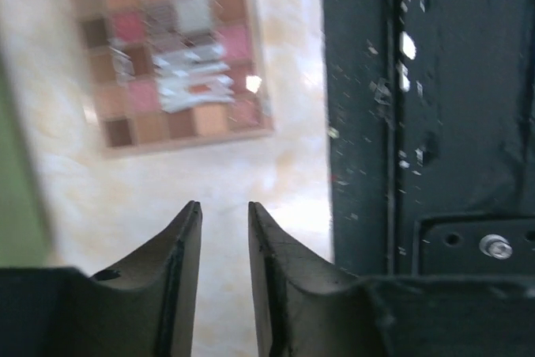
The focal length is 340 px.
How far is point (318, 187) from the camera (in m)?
0.206
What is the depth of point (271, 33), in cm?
18.6
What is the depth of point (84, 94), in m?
0.210
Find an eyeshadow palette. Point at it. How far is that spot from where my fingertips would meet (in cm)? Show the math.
Where the fingertips would meet: pixel (223, 211), depth ≈ 14.9 cm
Eyeshadow palette: pixel (167, 28), depth ≈ 19.1 cm
Forward = object depth - fingertip depth = 19.1 - 14.9 = 4.2 cm
Right of the fingertips ≈ -3.1 cm
Down from the fingertips ≈ -9.7 cm
Distance = sqrt(forward^2 + right^2 + down^2) = sqrt(4.2^2 + (-3.1)^2 + (-9.7)^2) = 11.0 cm
